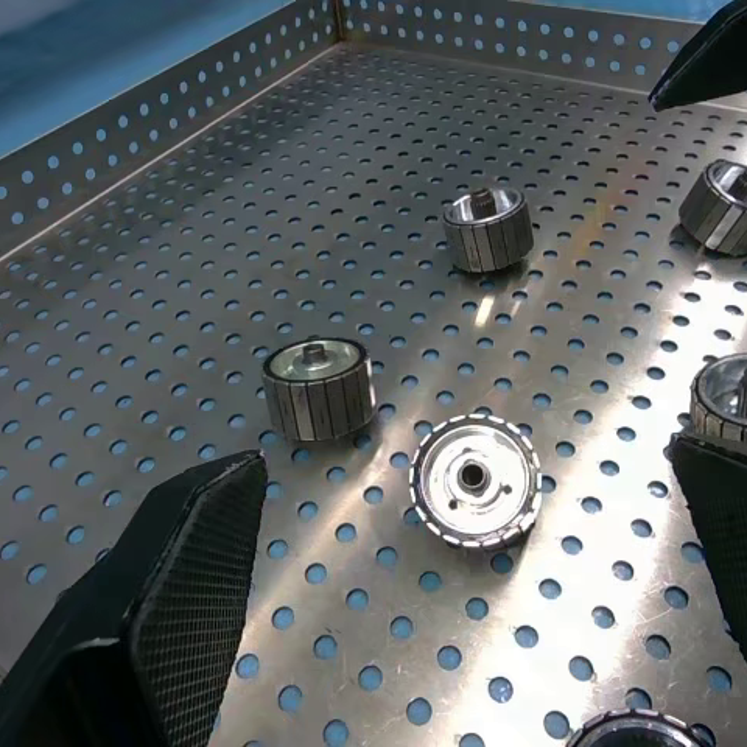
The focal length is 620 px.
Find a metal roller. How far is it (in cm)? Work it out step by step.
Location: (316, 380)
Endpoints: (267, 396), (370, 382)
Apparent span = √((370 - 267)² + (396 - 382)²) = 104 px
Physical span ≈ 3.8 cm
Depth = focal length · physical span / apparent span = 620 · 3.8 / 104 = 22.7 cm
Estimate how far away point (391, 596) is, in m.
0.194
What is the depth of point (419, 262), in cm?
31.4
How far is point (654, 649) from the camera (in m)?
0.177
